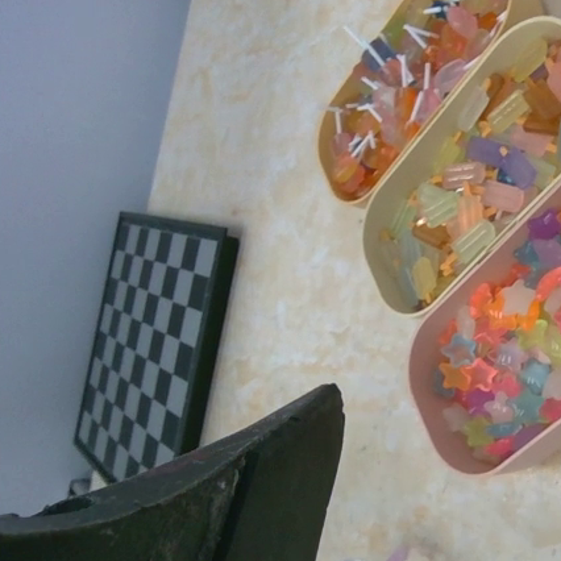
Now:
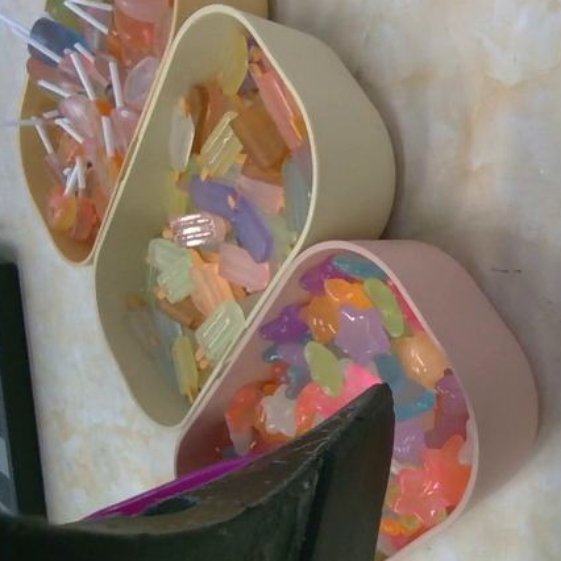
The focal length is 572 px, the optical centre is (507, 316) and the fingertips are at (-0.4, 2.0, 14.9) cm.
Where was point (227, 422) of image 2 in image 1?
[464, 311]
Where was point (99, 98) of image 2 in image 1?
[409, 87]
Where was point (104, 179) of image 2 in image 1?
[398, 140]
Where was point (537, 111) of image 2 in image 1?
out of view
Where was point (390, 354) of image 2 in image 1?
out of view
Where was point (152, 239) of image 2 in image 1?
[422, 182]
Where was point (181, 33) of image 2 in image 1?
[504, 36]
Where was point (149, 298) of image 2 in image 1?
[398, 232]
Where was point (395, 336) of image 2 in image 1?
out of view
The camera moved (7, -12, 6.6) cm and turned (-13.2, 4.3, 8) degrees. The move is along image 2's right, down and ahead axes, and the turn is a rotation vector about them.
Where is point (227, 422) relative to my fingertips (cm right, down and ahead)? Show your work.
Match in image 1: (464, 311)
Lens distortion: small
With the camera's turn undone = (464, 311) rotated by (13.2, -4.3, -8) degrees = (409, 186)
Parallax in y = 186 − 422 = -236 px
Pixels from centre = 186 − 316 = -130 px
Depth = (focal length × move down − pixels from centre × move ahead) ÷ parallax = (572 × (-12) − (-130) × 6.6) ÷ (-236) = (-6864 − (-858)) ÷ (-236) = -6006 ÷ (-236) = 25.4 cm
Right of the camera ≈ -12.6 cm
Down from the camera ≈ 4.8 cm
Offset = (right, down, depth) − fingertips = (-12.6, 4.8, 25.4) − (-0.4, 2.0, 14.9) = (-12.2, 2.8, 10.5) cm
Between the fingers? no
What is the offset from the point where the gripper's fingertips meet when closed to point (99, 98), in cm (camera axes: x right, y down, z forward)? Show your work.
Match in image 1: (409, 87)
Lens distortion: small
With the camera's turn undone = (409, 87) rotated by (13.2, -4.3, -8) degrees = (302, -68)
Parallax in x = 302 − 99 = 203 px
Pixels from centre = 302 − 507 = -205 px
Depth = (focal length × move right − pixels from centre × move ahead) ÷ parallax = (572 × 7 − (-205) × 6.6) ÷ 203 = (4004 − (-1353)) ÷ 203 = 5357 ÷ 203 = 26.4 cm
Right of the camera ≈ -19.1 cm
Down from the camera ≈ -10.2 cm
Offset = (right, down, depth) − fingertips = (-19.1, -10.2, 26.4) − (-0.4, 2.0, 14.9) = (-18.7, -12.2, 11.5) cm
Between the fingers? no
